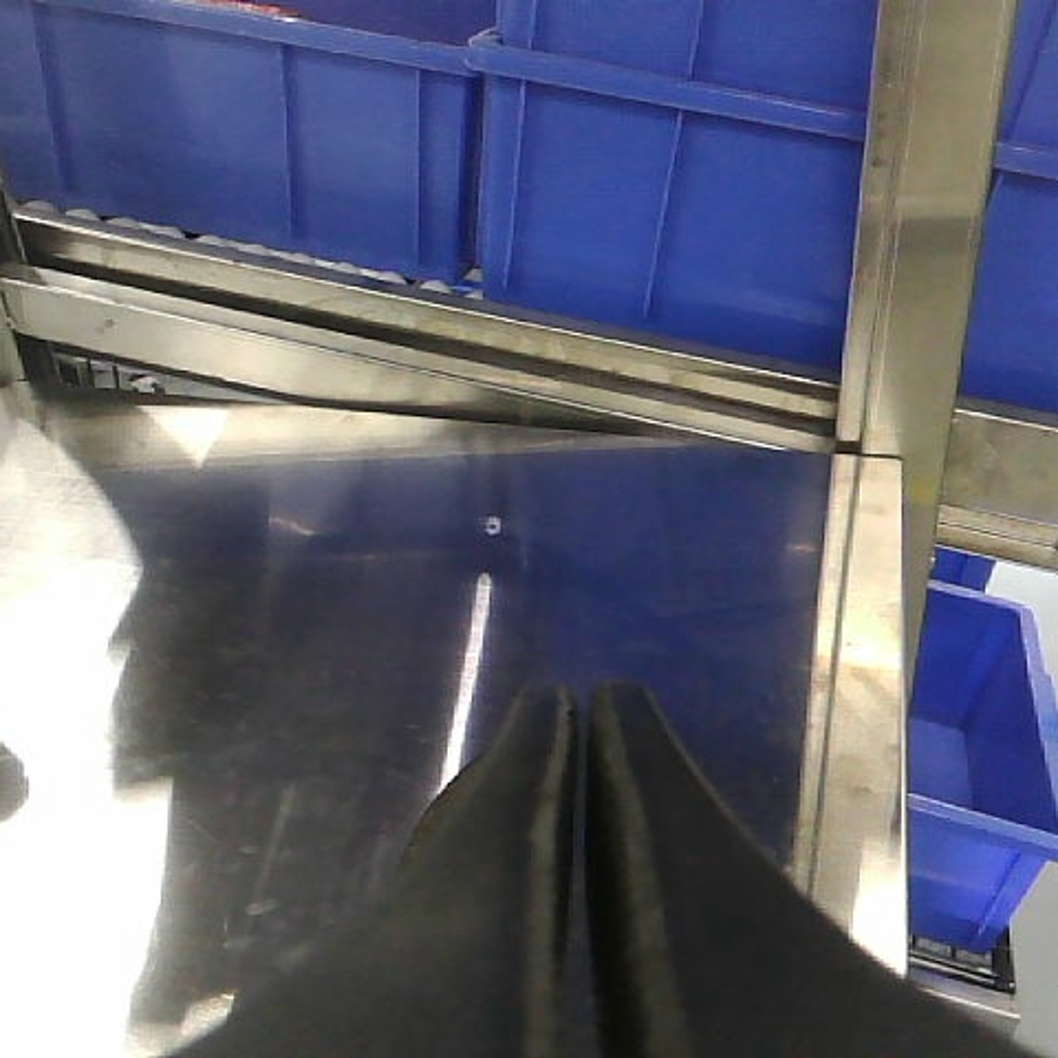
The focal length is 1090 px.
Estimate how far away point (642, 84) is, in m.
0.651
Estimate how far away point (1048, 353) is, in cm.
68.7
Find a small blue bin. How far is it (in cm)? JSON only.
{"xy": [318, 137], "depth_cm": 77.7}
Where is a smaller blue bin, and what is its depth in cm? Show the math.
Location: (988, 781)
Edge pixels: (994, 598), (994, 942)
Size in the image = 942 - 598 = 344 px
Actual size ≈ 38.6 cm
Distance = focal length × actual size / size in the image = 1090 × 38.6 / 344 = 122.3 cm
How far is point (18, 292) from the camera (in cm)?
74.5
